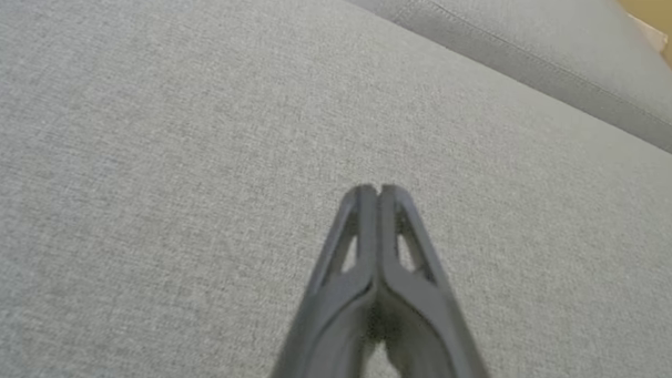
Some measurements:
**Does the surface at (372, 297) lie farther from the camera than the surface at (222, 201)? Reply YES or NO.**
NO

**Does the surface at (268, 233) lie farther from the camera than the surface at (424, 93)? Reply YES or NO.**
NO

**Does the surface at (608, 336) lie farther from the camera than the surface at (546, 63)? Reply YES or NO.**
NO

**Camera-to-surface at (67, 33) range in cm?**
about 25.0 cm

